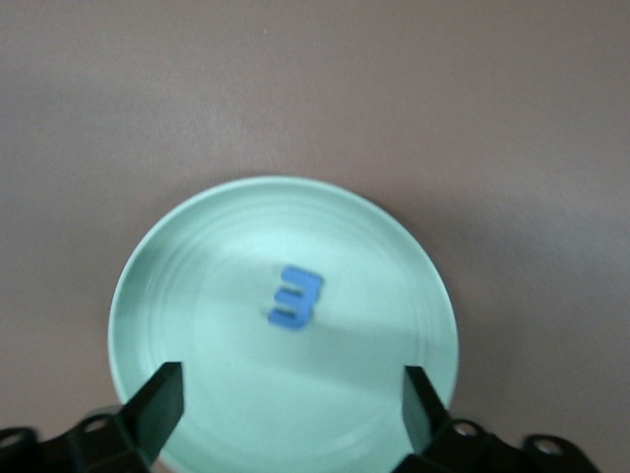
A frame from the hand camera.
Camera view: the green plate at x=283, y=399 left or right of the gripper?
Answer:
left
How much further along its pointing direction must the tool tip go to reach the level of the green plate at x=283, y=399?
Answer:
0.075 m
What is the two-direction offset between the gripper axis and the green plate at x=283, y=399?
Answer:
left by 0.012 m; down by 0.046 m
